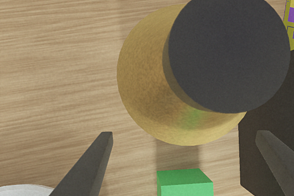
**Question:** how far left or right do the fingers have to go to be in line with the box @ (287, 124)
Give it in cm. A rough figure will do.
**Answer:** 6 cm right

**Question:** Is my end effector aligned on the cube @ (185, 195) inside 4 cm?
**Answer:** No

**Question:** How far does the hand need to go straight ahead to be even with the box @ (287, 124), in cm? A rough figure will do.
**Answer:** ~3 cm

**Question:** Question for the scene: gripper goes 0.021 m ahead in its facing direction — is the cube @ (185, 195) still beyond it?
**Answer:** Yes

